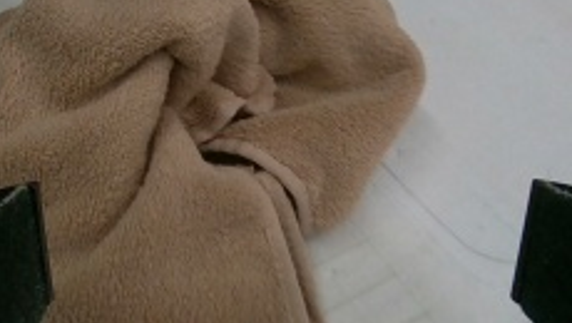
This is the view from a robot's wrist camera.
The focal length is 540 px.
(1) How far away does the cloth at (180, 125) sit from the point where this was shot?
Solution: Along the camera's viewing axis, the cloth at (180, 125) is 8.0 in out.
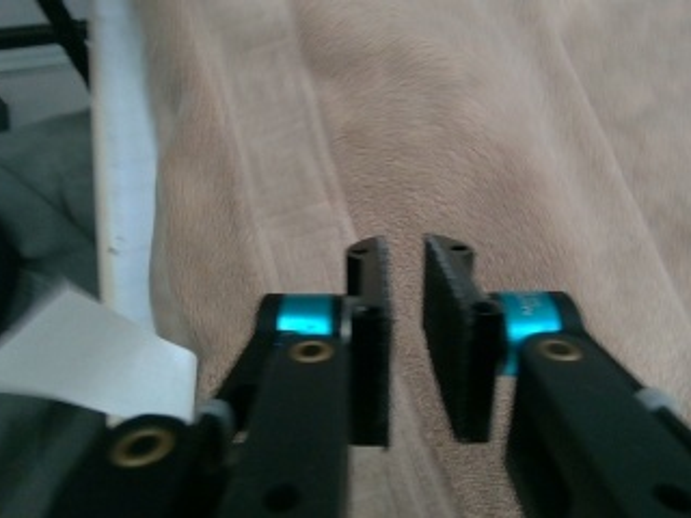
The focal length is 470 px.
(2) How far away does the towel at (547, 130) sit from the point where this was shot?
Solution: Along the camera's viewing axis, the towel at (547, 130) is 11.0 in out.
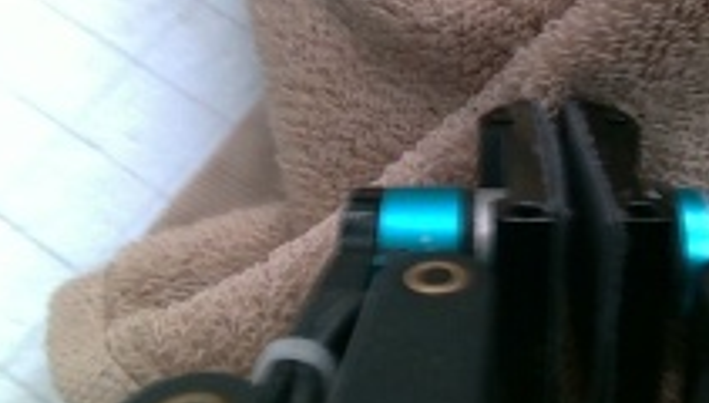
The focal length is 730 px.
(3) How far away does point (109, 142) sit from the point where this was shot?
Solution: Along the camera's viewing axis, point (109, 142) is 6.1 in out.
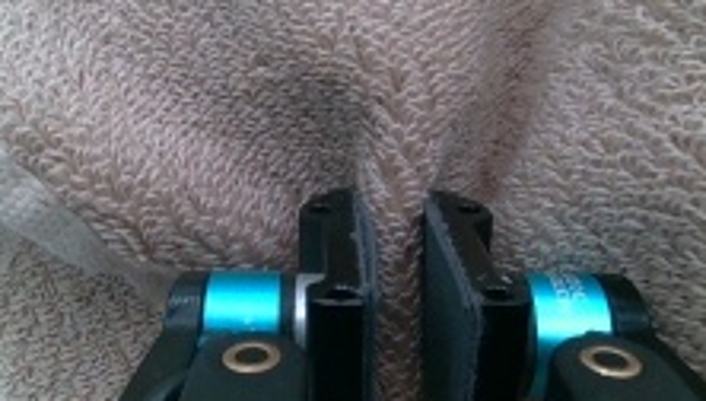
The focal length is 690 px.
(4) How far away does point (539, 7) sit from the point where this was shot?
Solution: Along the camera's viewing axis, point (539, 7) is 5.0 in out.
